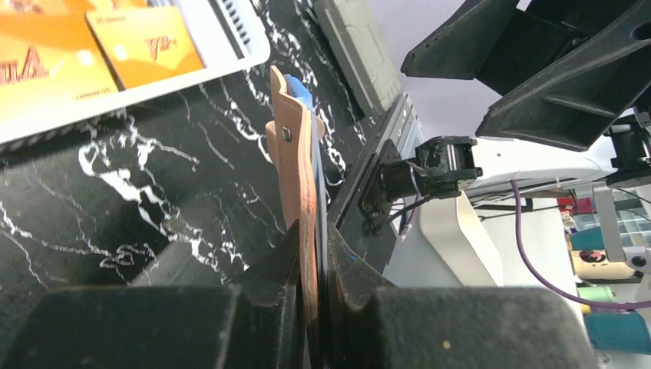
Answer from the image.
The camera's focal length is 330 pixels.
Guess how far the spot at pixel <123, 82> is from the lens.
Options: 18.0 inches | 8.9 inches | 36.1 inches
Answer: 8.9 inches
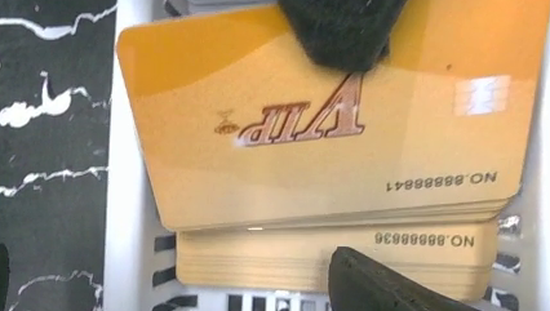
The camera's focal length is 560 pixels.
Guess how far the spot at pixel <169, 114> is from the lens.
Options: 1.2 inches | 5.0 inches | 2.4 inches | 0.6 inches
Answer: 5.0 inches
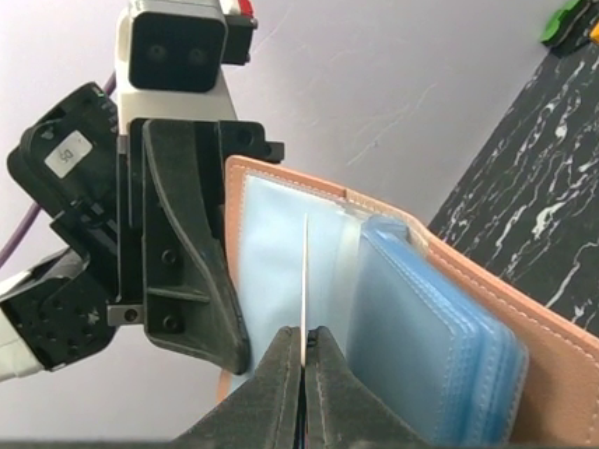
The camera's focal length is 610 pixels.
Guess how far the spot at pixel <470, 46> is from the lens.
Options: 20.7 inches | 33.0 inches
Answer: 33.0 inches
